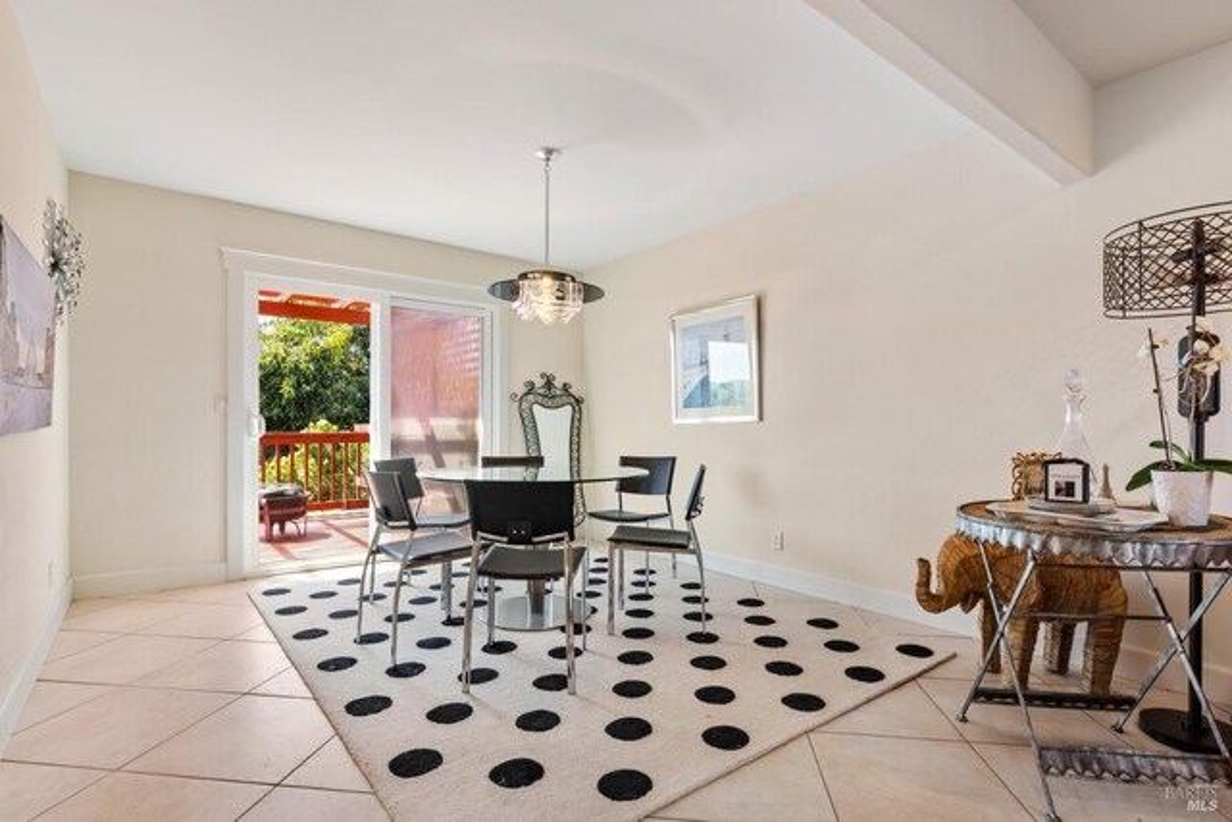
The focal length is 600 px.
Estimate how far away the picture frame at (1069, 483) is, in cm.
174.0
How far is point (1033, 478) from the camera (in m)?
2.148
